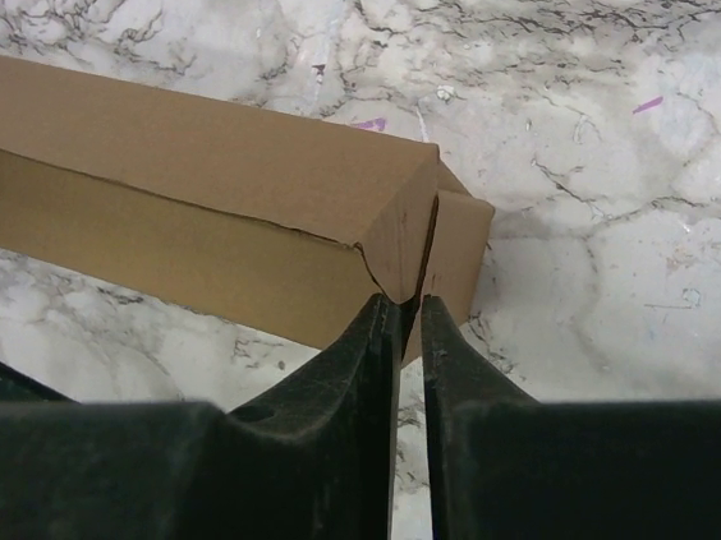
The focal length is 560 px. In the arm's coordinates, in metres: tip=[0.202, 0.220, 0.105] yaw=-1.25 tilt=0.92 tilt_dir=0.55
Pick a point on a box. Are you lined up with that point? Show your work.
Box: pixel (248, 211)
Going straight down, the gripper lands at: (481, 284)
Error right in the image ≈ -0.037 m
Error up in the image ≈ 0.026 m
Image right, in the arm's axes = (cos(yaw), sin(yaw)) = (cos(-1.25), sin(-1.25)) = (0.315, -0.949)
Image up, in the arm's axes = (-sin(yaw), cos(yaw)) = (0.949, 0.315)
Move = error right · image right + error up · image up = -0.037 · (0.315, -0.949) + 0.026 · (0.949, 0.315) = (0.013, 0.043) m
New position = tip + move = (0.202, 0.220) + (0.013, 0.043) = (0.215, 0.263) m
Length of the move = √(0.013² + 0.043²) = 0.045 m
Lined up (within 0.02 m)? 0.045 ≥ 0.02, so no
